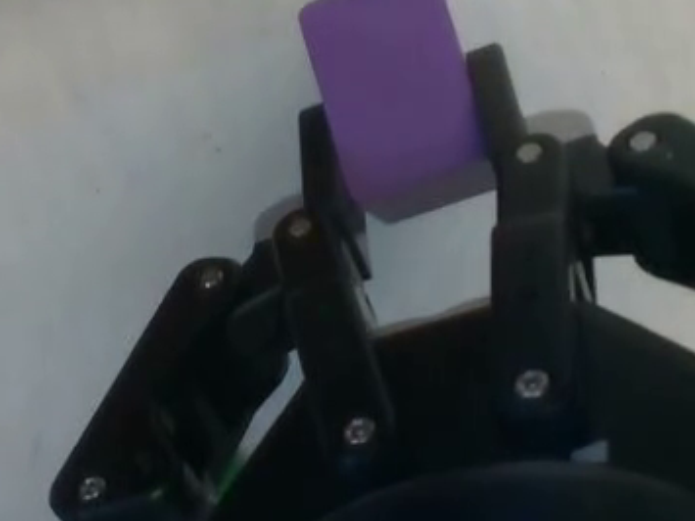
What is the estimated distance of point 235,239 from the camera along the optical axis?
38.3 centimetres

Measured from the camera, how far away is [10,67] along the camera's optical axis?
1.160ft

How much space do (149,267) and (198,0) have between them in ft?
0.299

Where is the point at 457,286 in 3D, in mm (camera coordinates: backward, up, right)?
(-393, -9, 36)

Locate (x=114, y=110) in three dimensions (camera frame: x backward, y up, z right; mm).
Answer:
(-361, 46, -71)

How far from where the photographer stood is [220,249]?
0.385 m

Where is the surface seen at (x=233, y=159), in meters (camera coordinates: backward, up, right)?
(-0.369, 0.031, -0.035)

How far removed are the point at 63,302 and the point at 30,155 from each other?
0.054 meters

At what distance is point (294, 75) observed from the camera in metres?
0.356

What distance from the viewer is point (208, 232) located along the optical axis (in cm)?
38.2

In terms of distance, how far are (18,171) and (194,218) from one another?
0.189ft

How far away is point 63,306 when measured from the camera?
0.396 metres

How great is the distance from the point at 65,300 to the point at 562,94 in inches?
6.80

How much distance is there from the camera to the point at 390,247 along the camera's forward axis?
1.263 feet

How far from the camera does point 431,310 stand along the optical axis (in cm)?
39.7

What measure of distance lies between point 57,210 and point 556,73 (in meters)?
0.159

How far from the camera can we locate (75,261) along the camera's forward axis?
38.7 cm

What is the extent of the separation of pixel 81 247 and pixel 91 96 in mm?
53
